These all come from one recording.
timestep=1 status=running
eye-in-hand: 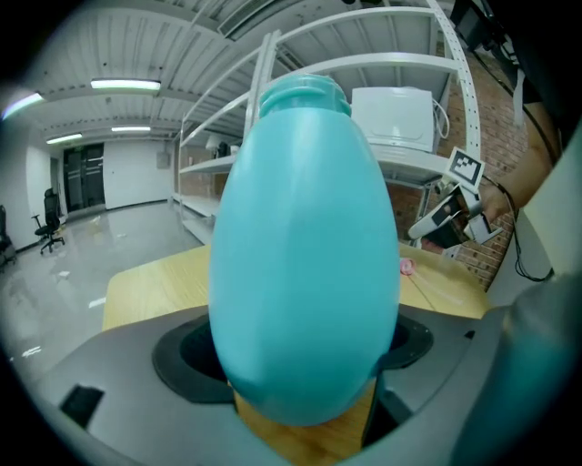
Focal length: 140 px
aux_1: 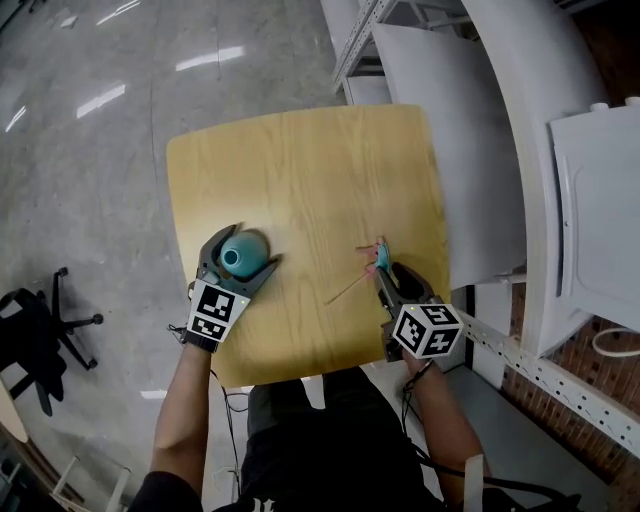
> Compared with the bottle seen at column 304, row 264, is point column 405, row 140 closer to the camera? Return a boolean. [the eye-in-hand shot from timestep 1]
False
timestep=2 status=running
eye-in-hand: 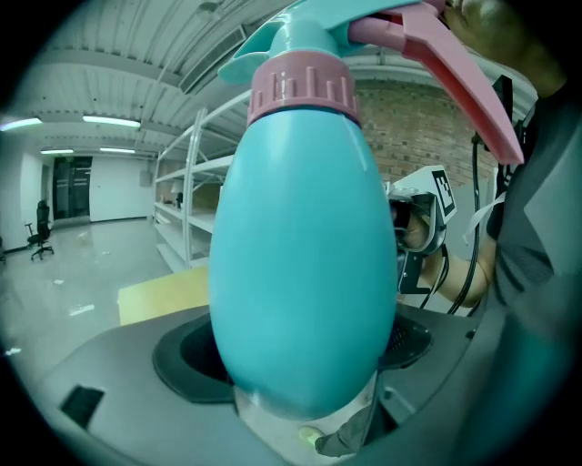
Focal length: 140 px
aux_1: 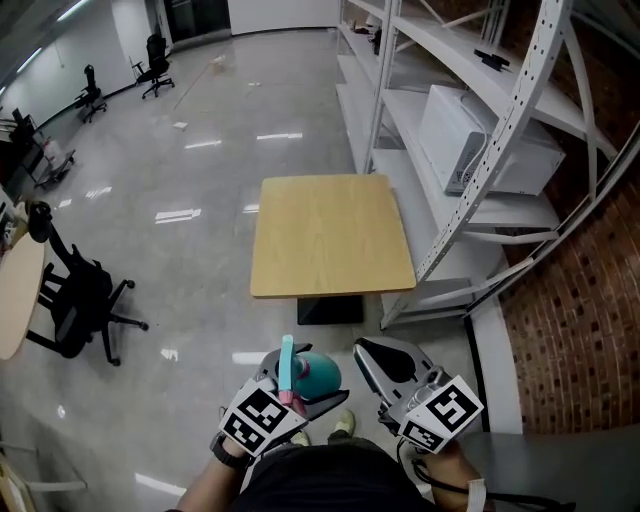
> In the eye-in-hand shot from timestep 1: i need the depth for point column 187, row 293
Looks like 14.9cm.
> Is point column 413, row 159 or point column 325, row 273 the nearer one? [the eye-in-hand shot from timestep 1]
Pretty sure it's point column 325, row 273.
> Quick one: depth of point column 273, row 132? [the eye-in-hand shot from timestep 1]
It's roughly 6.1cm from the lens.
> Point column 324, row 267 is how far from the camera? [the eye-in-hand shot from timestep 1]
The depth is 4.8cm.
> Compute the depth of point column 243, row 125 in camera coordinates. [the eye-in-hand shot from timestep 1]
109.8cm, roughly.
